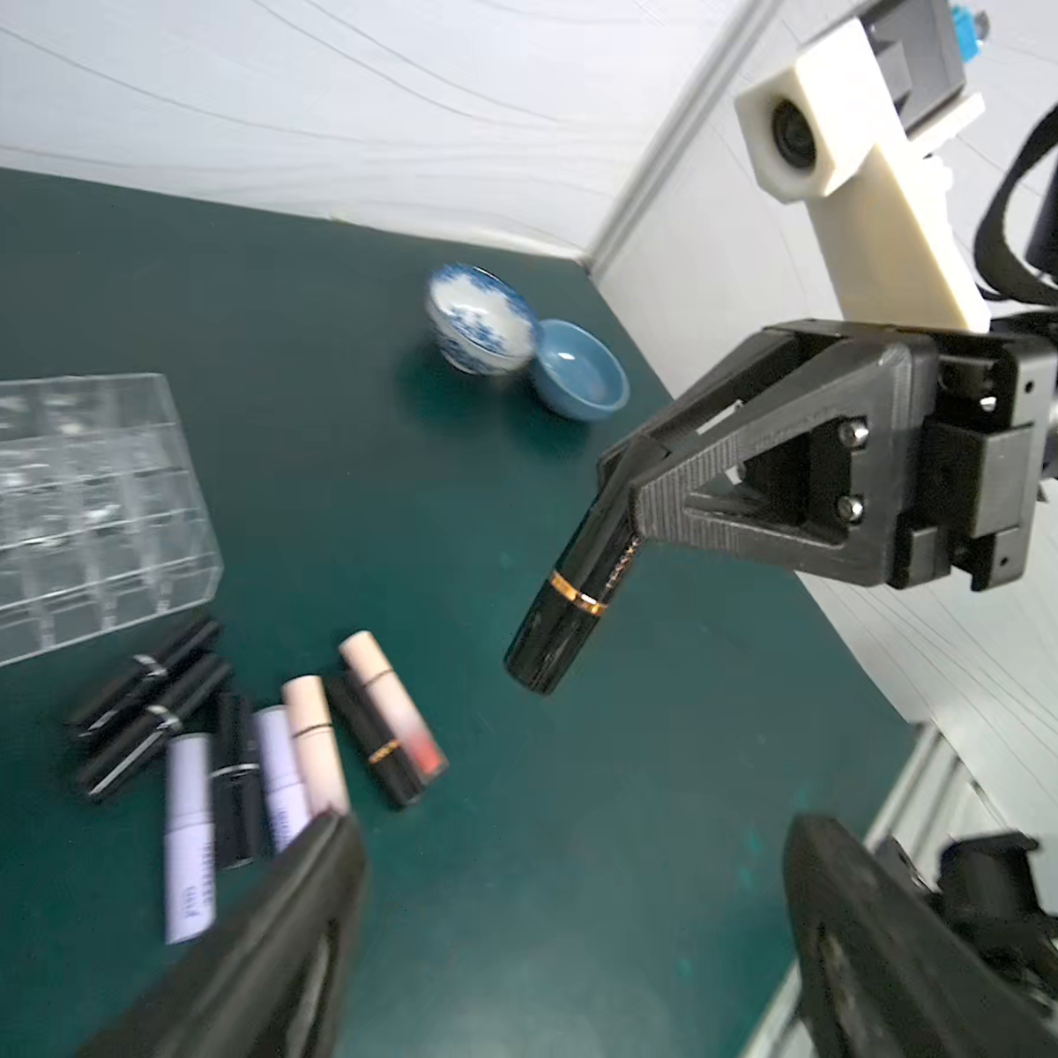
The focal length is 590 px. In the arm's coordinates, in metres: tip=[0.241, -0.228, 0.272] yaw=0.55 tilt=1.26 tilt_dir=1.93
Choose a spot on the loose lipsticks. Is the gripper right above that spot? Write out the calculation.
Loose lipsticks: pixel (313, 742)
Where the gripper would land: (259, 999)
Error right in the image ≈ -0.010 m (as if seen from straight overhead; perspective puts the point's pixel right of the landing spot)
Error up in the image ≈ 0.101 m
Image right, in the arm's axes = (cos(yaw), sin(yaw)) = (cos(0.55), sin(0.55)) = (0.853, 0.523)
Image up, in the arm's axes = (-sin(yaw), cos(yaw)) = (-0.523, 0.853)
Move = error right · image right + error up · image up = -0.010 · (0.853, 0.523) + 0.101 · (-0.523, 0.853) = (-0.061, 0.081) m
Target = tip + move = (0.241, -0.228) + (-0.061, 0.081) = (0.180, -0.147) m
Distance to move = √((-0.061)² + 0.081²) = 0.101 m
Lined up (within 0.02 m)? 0.101 ≥ 0.02, so no
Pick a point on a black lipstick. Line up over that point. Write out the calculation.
Black lipstick: pixel (560, 610)
Where the gripper would land: (259, 999)
Error right in the image ≈ 0.014 m
Error up in the image ≈ 0.064 m
Image right, in the arm's axes = (cos(yaw), sin(yaw)) = (cos(0.55), sin(0.55)) = (0.853, 0.523)
Image up, in the arm's axes = (-sin(yaw), cos(yaw)) = (-0.523, 0.853)
Move = error right · image right + error up · image up = 0.014 · (0.853, 0.523) + 0.064 · (-0.523, 0.853) = (-0.022, 0.062) m
Target = tip + move = (0.241, -0.228) + (-0.022, 0.062) = (0.219, -0.166) m
Distance to move = √((-0.022)² + 0.062²) = 0.066 m
Lined up before the move (within 0.02 m)? 0.066 ≥ 0.02, so no
